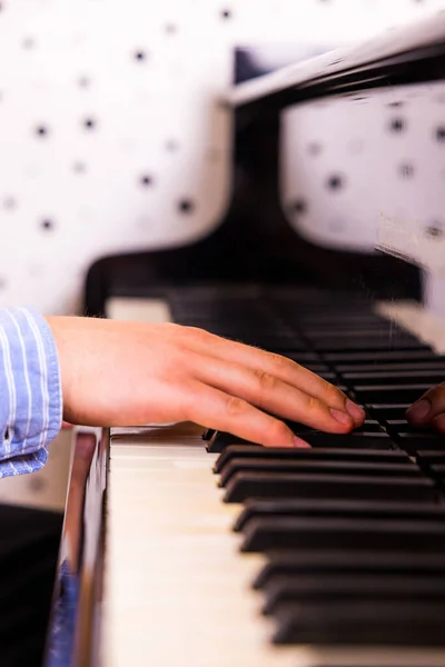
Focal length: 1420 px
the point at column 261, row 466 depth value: 26 inches
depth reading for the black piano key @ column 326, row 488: 25 inches
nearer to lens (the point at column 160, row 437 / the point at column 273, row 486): the point at column 273, row 486
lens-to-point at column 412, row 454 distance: 27 inches
